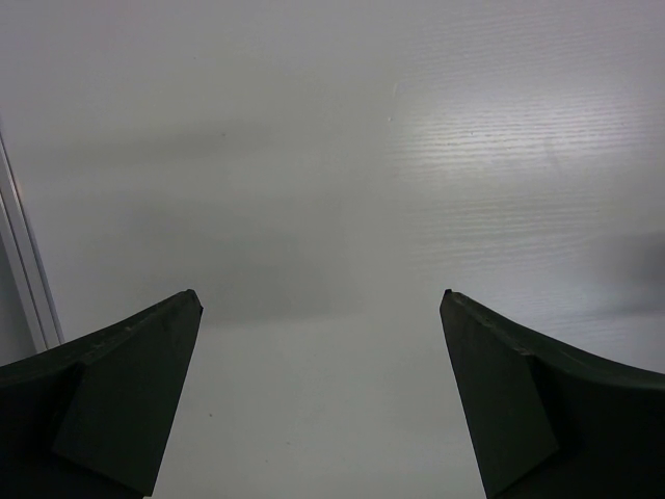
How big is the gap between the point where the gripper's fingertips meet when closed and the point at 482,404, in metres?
0.066

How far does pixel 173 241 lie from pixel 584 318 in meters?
0.321

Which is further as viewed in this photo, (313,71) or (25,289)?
(25,289)

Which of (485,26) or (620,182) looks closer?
(485,26)

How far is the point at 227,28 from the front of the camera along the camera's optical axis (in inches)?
10.70

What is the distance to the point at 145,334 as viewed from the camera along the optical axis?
0.108m

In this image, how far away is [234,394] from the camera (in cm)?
33.6

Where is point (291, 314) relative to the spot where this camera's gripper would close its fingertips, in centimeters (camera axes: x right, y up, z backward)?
(-2.8, -3.2, -16.9)

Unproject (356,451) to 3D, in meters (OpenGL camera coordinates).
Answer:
(0.017, -0.172, -0.346)

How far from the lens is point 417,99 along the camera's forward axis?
0.279 metres

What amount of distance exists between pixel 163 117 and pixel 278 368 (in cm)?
20.8

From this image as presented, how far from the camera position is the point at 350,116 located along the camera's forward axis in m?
0.283

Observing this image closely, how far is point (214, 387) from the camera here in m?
0.335

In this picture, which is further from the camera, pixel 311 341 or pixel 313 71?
pixel 311 341

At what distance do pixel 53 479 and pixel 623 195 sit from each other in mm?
346

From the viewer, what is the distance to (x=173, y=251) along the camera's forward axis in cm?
30.9

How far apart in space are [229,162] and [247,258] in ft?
0.235

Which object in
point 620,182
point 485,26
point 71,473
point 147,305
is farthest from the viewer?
point 147,305

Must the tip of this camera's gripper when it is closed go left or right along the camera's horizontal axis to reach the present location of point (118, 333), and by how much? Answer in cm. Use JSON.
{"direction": "left", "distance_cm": 4.8}

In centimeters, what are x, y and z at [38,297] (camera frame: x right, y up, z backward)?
(-24.1, -3.9, -32.6)

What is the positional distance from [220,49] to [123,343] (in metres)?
0.240

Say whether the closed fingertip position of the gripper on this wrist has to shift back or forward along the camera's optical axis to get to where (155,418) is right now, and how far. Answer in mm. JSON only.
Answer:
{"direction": "back", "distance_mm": 36}

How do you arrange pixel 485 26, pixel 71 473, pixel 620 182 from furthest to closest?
pixel 620 182 → pixel 485 26 → pixel 71 473

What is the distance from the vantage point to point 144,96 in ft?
0.930

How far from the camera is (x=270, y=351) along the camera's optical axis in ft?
1.070

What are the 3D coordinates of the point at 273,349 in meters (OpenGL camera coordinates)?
(-0.050, -0.080, -0.326)

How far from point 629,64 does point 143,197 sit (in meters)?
0.350
